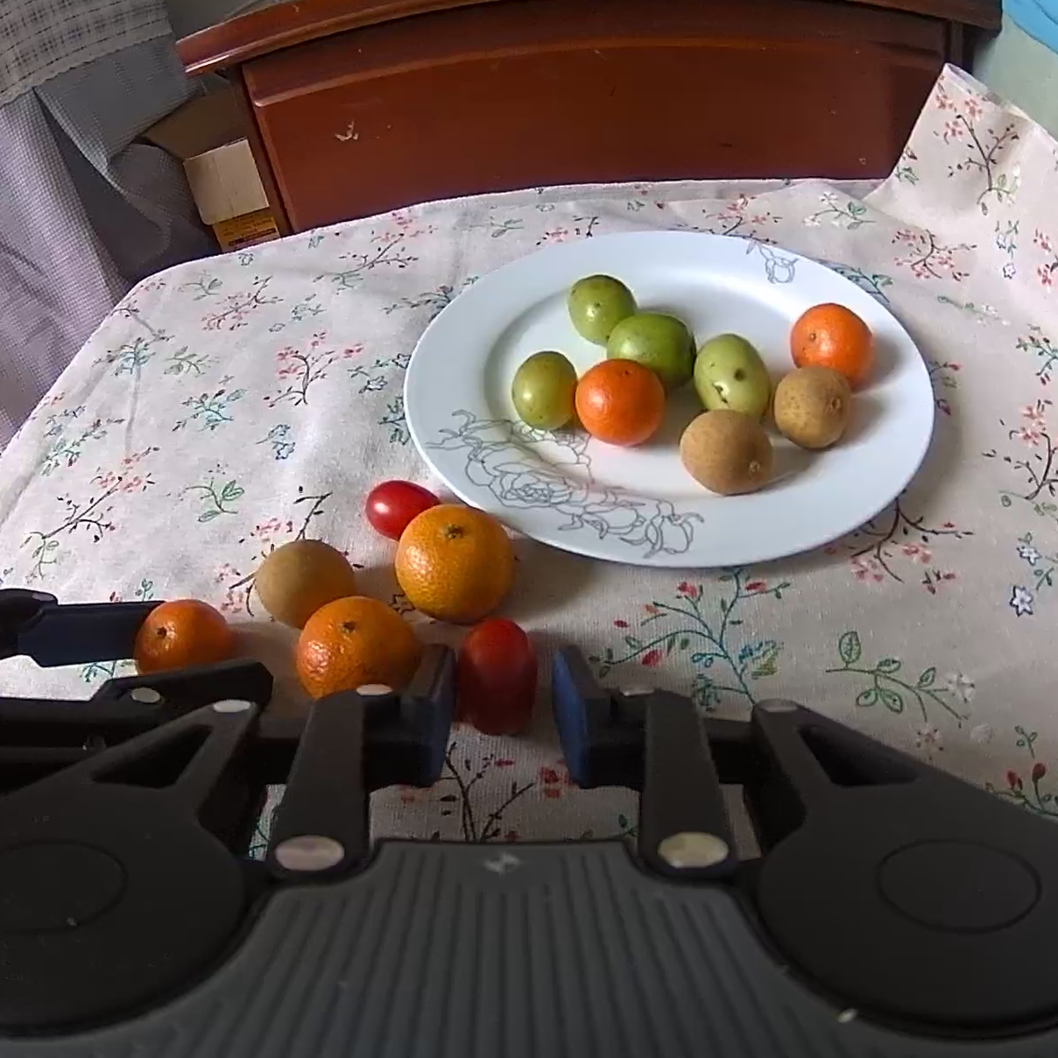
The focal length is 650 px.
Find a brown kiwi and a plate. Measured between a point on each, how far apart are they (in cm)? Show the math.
Brown kiwi: pixel (725, 451), depth ≈ 18.6 cm
Plate: pixel (569, 490), depth ≈ 20.3 cm
Difference across the image ≈ 4.7 cm
Depth difference = 20.3 - 18.6 = 1.7 cm
Straight-line distance = √(difference across the image² + depth difference²) = √(4.7² + 1.7²) = 5.0 cm
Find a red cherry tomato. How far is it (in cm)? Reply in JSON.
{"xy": [497, 668], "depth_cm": 13.8}
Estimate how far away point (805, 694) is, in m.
0.154
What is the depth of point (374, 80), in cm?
31.9
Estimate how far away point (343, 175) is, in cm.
37.1
